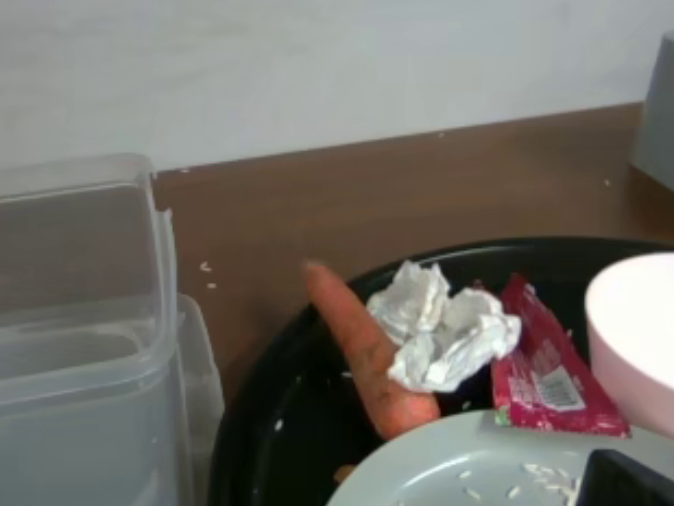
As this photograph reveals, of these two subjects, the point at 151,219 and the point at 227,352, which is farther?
the point at 227,352

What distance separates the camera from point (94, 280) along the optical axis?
0.410 m

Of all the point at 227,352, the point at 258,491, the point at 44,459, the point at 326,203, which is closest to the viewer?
the point at 44,459

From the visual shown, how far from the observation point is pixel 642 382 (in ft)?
0.995

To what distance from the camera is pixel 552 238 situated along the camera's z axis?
0.456 meters

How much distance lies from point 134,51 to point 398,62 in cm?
23.3

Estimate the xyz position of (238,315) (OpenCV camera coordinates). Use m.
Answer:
(-0.061, 0.038, 0.432)

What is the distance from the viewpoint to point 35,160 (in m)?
0.585

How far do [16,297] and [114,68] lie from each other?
0.805 ft

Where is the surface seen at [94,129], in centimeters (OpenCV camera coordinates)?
(-20.9, -10.6, 58.8)

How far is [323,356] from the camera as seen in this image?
0.383 metres

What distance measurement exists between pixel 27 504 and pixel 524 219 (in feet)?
1.304

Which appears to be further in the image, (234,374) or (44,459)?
(234,374)

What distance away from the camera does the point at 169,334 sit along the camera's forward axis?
0.246 m

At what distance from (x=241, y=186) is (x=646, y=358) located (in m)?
0.339

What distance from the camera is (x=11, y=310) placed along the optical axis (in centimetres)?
40.7

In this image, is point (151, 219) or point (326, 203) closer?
point (151, 219)

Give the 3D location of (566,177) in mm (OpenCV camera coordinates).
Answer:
(179, -60, 592)

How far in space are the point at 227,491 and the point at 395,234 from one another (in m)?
0.265

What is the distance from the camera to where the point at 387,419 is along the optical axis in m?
0.318

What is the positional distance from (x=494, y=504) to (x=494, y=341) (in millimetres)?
78

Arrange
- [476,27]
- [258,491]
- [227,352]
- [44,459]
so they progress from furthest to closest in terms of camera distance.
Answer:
[476,27], [227,352], [258,491], [44,459]

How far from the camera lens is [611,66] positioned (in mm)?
708
